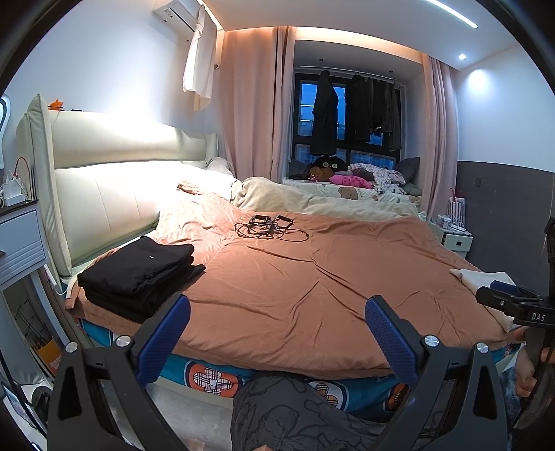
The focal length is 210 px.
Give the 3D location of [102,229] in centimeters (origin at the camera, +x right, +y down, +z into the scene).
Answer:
(-74.8, -2.9, 70.1)

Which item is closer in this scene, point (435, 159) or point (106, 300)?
point (106, 300)

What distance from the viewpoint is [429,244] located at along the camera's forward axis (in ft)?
3.326

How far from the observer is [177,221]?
3.438 feet

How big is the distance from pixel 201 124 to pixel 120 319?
196.8 centimetres

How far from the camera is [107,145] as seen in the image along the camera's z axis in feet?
2.353

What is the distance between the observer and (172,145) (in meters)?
1.293

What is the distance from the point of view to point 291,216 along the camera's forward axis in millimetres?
1282

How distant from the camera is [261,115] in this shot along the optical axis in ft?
5.753

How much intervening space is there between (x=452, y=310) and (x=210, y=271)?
81.6 centimetres

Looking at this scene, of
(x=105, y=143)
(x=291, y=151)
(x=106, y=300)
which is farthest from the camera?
(x=291, y=151)

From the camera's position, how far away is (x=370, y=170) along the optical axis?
2011 millimetres

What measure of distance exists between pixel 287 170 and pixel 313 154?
0.370m

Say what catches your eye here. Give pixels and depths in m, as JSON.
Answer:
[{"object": "cream headboard", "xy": [114, 194], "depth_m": 0.778}]

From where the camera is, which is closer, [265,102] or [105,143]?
[105,143]

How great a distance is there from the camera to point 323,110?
1.938m

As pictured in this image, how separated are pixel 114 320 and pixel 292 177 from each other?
2.237 meters

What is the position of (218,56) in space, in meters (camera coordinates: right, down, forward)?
(-0.598, -1.870, 1.592)
